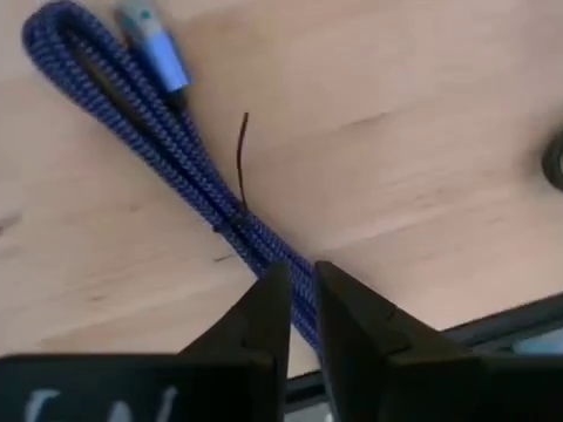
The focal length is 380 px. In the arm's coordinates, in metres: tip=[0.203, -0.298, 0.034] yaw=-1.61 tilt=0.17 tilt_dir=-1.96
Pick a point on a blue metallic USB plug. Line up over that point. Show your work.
Blue metallic USB plug: pixel (140, 21)
Where the gripper would land: (278, 220)
Gap right in the picture ~ -0.043 m
Gap up in the picture ~ 0.069 m
Picture right, in the arm's axes = (cos(yaw), sin(yaw)) = (cos(-1.61), sin(-1.61)) = (-0.039, -0.999)
Picture up, in the arm's axes = (-sin(yaw), cos(yaw)) = (0.999, -0.039)
Move = gap right * picture right + gap up * picture up = -0.043 * (-0.039, -0.999) + 0.069 * (0.999, -0.039) = (0.071, 0.040) m
Target = tip + move = (0.203, -0.298) + (0.071, 0.040) = (0.274, -0.258) m
Length of the move = sqrt(0.071**2 + 0.040**2) = 0.081 m
Lined up already (within 0.02 m)? 0.081 >= 0.02, so no
